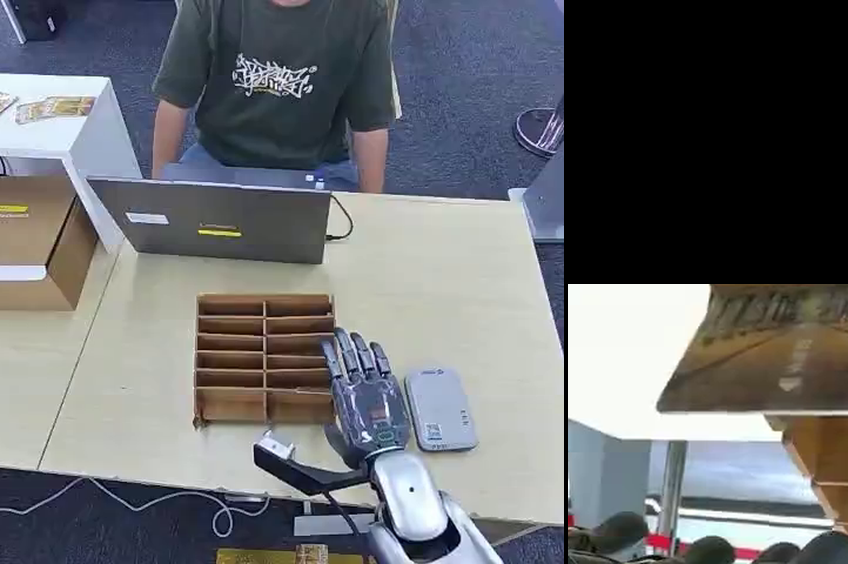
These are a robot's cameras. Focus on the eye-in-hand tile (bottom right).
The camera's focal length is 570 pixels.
Question: Estimate how far from the lens the brownish card located at 818,346 is. Reply in plain English.
Answer: 11.0 cm.

Question: Work out how far the spot at 603,368 is from the camera's viewpoint. Reply in plain English.
Answer: That's 47.8 cm.

Question: Which one is more distant from the lens: the spot at 722,339 or the spot at 686,293? Reply in plain English.
Answer: The spot at 686,293 is more distant.

Question: Need depth of the spot at 663,309 from the camera. Reply in plain English.
Answer: Looks like 35.0 cm.

Question: How much further away from here is the spot at 669,302 than the spot at 794,362? Reply in plain English.
Answer: Around 23.2 cm, I think.

Question: Estimate the real-world distance between the spot at 603,368 and the brownish card located at 818,346. Reply in plain English.
Answer: They're about 38.5 cm apart.

Question: How much distance separates the camera from the spot at 771,342? Reply in plain English.
Answer: Estimated at 11.6 cm.

